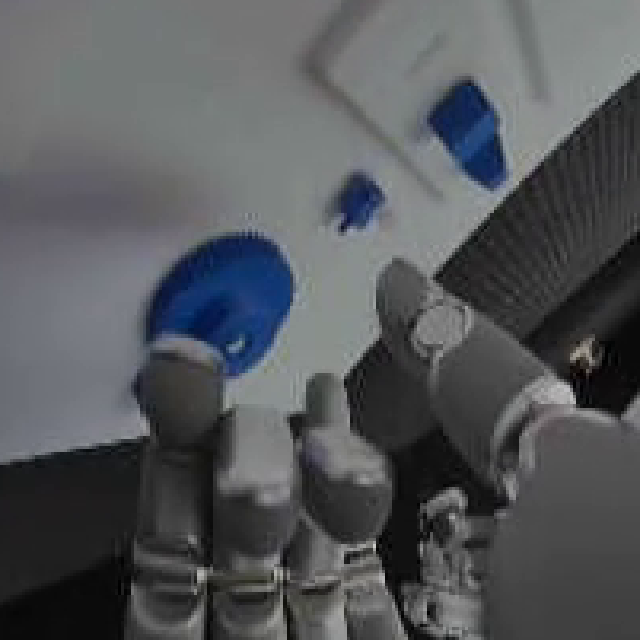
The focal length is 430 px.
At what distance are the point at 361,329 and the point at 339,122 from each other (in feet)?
0.481

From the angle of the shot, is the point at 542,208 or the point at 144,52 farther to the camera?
the point at 542,208

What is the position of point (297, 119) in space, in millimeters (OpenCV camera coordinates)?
(-9, -54, 145)

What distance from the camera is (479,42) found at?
142 millimetres

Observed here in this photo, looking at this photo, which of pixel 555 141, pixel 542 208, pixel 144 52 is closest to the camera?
pixel 144 52

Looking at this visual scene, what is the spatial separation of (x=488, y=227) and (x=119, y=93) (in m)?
0.243

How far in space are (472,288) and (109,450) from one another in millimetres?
284

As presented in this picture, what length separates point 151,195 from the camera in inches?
5.31

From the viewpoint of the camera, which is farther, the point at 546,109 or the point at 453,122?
the point at 546,109

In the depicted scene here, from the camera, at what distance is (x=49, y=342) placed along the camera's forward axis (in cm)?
14.3

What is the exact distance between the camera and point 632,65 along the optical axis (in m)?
0.201

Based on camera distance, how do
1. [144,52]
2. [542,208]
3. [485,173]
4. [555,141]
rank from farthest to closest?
[542,208] > [555,141] > [485,173] > [144,52]

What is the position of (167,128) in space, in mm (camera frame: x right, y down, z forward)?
(-45, -45, 123)

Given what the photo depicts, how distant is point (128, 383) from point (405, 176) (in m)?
0.140

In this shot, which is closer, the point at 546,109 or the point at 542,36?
the point at 542,36

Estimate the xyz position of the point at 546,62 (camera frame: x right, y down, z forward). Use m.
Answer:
(0.095, -0.101, 0.174)

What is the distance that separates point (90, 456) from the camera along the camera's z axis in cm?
20.3

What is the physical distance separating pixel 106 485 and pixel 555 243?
1.327 feet

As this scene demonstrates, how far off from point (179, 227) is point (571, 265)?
0.468 meters

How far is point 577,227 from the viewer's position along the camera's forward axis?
37.9 cm

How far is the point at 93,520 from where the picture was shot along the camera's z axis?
0.244m

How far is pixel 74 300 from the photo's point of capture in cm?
14.0

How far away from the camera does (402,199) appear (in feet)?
0.672
